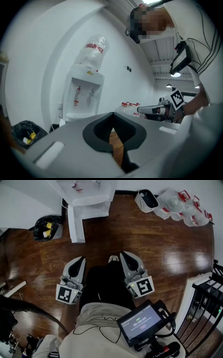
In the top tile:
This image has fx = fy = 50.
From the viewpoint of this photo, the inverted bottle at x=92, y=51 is 41.6 cm away.
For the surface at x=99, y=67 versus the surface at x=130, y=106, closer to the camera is the surface at x=99, y=67.
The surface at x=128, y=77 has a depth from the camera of 129.0 cm.
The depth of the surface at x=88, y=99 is 42.8 cm.
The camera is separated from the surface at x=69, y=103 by 32.7 cm.
